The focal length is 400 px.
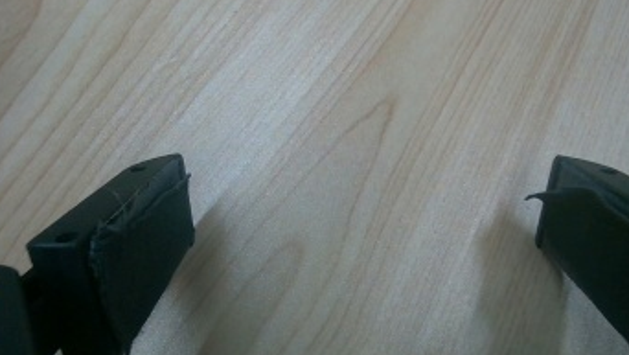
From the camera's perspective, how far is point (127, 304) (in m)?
0.068

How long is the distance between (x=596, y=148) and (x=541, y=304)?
0.159 feet

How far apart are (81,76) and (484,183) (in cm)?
12.0

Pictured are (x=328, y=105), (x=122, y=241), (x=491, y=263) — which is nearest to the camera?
(x=122, y=241)

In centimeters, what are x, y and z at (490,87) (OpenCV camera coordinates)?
(5.2, -2.7, 11.6)

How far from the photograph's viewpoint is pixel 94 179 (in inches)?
4.26

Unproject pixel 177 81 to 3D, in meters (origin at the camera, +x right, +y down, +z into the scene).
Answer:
(-0.040, -0.028, 0.120)

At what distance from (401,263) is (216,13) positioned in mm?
97

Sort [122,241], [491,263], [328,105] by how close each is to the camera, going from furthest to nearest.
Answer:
[328,105] > [491,263] > [122,241]

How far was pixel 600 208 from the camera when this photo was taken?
0.069 metres

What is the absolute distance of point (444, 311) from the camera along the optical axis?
9.1cm

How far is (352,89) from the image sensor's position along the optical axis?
117 mm

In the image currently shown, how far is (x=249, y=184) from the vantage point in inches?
4.17

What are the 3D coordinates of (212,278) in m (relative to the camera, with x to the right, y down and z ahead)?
(-0.024, 0.024, 0.096)

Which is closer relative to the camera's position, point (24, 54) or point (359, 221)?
point (359, 221)

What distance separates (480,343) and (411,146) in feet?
0.170

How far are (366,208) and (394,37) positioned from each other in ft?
0.190

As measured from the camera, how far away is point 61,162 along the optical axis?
0.110m

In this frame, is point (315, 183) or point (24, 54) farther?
point (24, 54)

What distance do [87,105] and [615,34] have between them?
0.537 ft

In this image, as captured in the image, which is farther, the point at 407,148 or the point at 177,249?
the point at 407,148

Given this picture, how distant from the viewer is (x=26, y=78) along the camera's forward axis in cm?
12.3

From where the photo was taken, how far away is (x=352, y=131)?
4.38 inches
